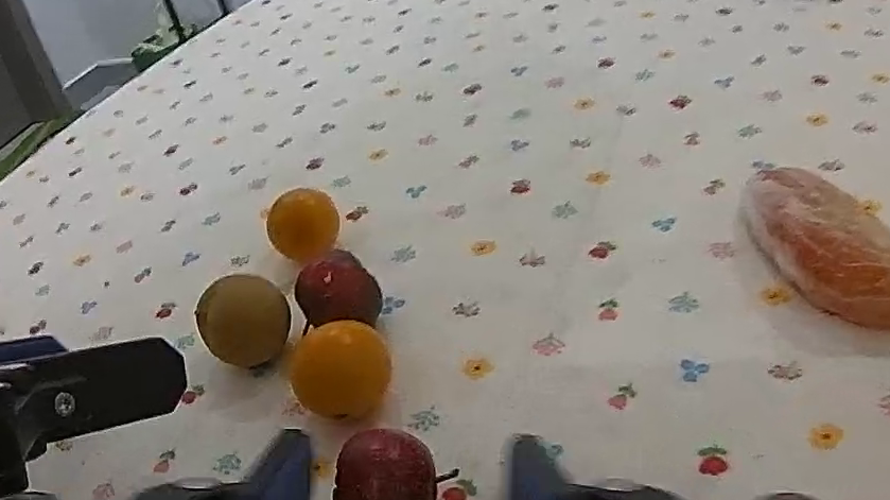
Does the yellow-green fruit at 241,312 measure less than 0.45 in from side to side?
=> No.
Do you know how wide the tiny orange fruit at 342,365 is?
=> 1.0 in.
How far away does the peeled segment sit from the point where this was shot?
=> 6.7 in.
